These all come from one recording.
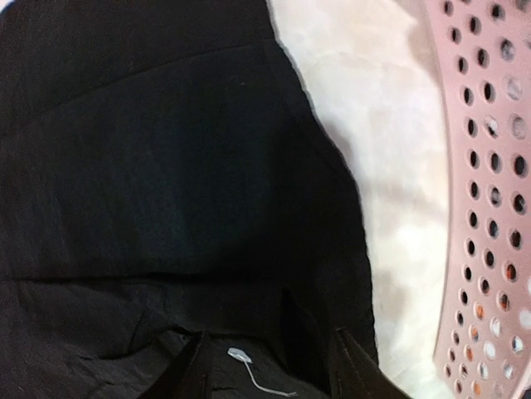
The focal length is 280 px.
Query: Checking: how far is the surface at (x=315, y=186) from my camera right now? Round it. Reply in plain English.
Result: 13 centimetres, roughly.
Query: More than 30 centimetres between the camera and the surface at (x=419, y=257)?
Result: No
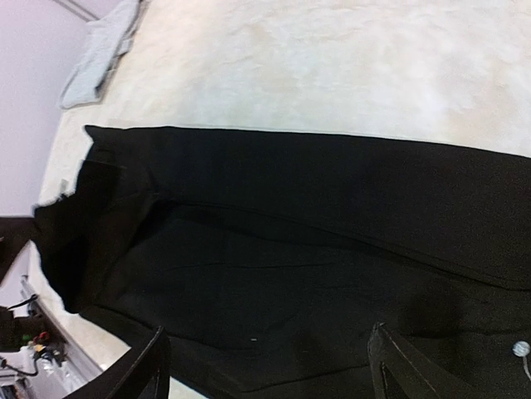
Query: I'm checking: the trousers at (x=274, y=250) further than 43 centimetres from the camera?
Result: No
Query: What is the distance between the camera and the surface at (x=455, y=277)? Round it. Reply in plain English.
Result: I'd estimate 16 centimetres.
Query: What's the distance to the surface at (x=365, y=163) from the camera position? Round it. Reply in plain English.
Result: I'd estimate 21 centimetres.
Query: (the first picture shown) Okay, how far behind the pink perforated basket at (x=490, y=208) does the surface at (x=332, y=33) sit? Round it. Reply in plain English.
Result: 2 centimetres, approximately.
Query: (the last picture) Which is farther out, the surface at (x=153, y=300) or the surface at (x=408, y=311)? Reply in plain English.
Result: The surface at (x=153, y=300), it's more distant.
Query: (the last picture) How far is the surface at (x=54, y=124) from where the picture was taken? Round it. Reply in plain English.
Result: 56 centimetres, roughly.
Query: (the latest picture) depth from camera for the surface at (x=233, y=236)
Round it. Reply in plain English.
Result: 25 centimetres, roughly.
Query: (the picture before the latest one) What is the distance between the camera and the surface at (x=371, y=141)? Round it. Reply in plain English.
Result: 13 centimetres.
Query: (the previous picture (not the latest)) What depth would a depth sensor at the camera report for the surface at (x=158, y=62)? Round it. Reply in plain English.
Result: About 12 centimetres from the camera.
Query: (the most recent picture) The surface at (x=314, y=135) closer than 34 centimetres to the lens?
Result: Yes
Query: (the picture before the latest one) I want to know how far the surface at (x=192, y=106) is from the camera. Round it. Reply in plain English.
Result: Close to 12 centimetres.
